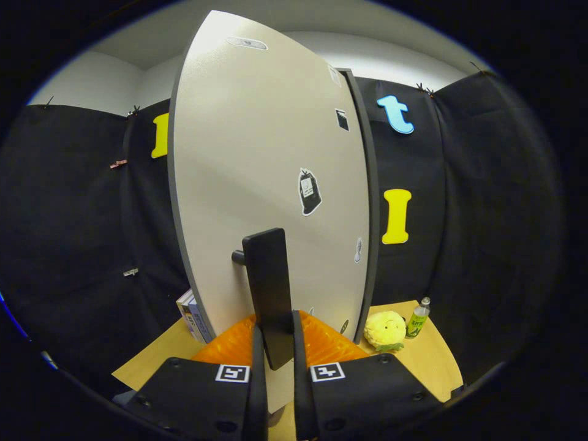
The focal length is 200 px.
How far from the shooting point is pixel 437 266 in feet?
2.931

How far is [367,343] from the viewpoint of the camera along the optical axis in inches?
21.41

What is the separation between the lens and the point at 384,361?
0.196 feet

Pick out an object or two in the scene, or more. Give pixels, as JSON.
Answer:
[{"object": "table", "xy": [153, 362]}]

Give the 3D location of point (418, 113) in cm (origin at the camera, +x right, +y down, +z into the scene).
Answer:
(66.5, -64.7, 75.0)

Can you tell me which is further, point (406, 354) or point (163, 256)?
point (163, 256)

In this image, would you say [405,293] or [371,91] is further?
[405,293]

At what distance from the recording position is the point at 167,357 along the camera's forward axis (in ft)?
1.477

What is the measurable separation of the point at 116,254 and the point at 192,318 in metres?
0.675

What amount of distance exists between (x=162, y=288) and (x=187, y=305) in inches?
21.72

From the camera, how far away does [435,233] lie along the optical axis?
87.2 centimetres

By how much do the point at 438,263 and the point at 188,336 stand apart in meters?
1.306

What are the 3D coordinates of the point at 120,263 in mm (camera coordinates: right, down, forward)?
(-949, 259, 770)

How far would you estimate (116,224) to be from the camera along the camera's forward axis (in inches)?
30.32

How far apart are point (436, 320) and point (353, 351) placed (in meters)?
1.279

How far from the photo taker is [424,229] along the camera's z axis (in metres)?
0.875

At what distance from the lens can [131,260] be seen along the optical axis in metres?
0.843
